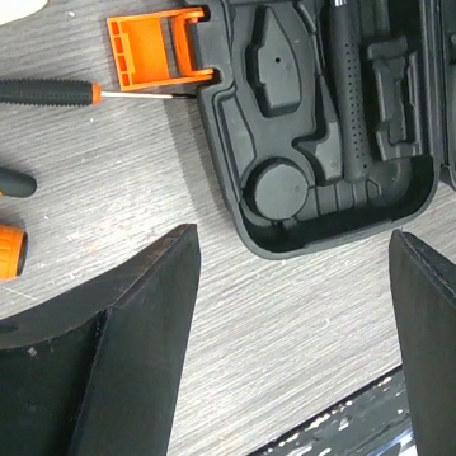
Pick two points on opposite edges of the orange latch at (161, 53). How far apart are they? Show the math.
Actual span ≈ 3.7 cm
Endpoints: (156, 13), (165, 85)
Span in the image = sqrt((165 - 156)^2 + (85 - 13)^2) = 73 px
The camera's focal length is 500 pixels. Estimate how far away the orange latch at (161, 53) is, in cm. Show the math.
Distance = focal length * actual span / span in the image = 500 * 3.7 / 73 = 25.3 cm
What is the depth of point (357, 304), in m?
0.363
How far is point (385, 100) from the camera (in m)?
0.305
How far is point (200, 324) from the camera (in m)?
0.311
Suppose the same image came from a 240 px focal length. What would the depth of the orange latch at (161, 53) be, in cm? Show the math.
Distance = focal length * actual span / span in the image = 240 * 3.7 / 73 = 12.2 cm
